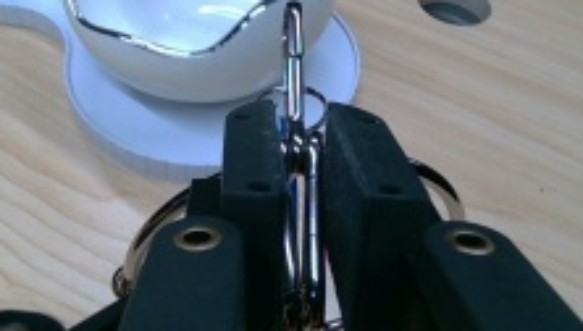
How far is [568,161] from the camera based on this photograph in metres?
0.311

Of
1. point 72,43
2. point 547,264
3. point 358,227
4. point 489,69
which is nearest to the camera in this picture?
point 358,227

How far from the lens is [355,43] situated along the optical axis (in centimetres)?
35.9

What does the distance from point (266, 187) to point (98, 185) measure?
218 millimetres

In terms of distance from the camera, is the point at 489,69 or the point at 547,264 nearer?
the point at 547,264

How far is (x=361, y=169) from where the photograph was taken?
0.084 metres

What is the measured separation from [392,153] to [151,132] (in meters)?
0.214

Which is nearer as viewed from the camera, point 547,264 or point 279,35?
point 279,35

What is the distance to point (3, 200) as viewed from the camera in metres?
0.268

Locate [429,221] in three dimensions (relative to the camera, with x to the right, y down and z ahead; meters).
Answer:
(0.018, 0.007, 0.079)

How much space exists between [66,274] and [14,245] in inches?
1.20

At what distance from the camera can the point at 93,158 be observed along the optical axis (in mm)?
288

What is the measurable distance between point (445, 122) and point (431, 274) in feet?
0.865

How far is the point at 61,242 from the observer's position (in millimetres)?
257

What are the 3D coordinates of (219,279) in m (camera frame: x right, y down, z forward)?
(-0.008, 0.013, 0.065)

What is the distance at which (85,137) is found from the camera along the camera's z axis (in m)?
0.296

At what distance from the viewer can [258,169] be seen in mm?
84

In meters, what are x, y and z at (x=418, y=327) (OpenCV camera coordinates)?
(0.016, 0.021, 0.077)

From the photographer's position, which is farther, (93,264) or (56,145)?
(56,145)

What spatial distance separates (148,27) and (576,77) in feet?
0.836

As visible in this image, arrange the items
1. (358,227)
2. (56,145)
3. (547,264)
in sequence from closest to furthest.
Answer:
(358,227) → (547,264) → (56,145)

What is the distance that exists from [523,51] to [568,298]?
6.62 inches

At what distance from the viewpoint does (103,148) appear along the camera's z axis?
287 mm
